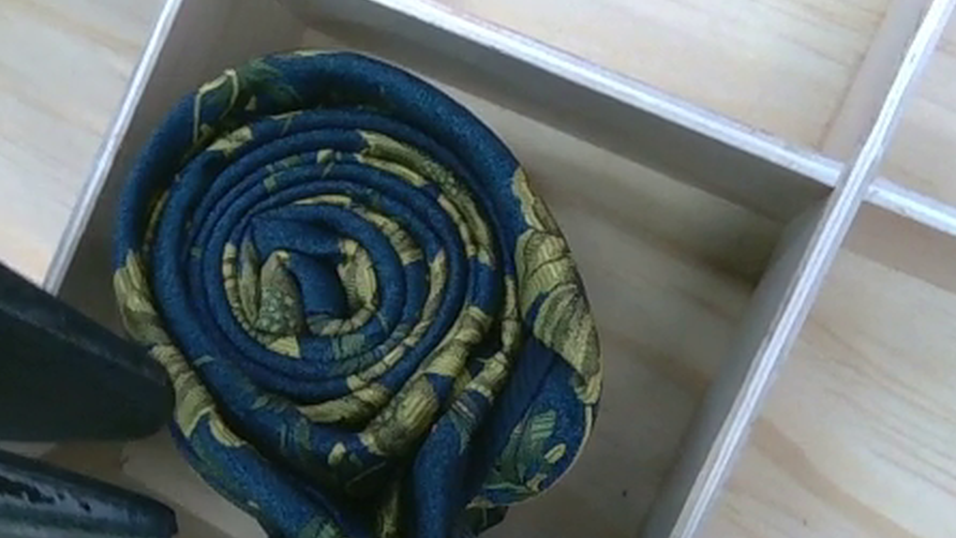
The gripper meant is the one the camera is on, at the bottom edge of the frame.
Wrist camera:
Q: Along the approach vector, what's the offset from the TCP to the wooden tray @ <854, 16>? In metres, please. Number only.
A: 0.076
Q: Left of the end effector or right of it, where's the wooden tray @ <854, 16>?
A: right
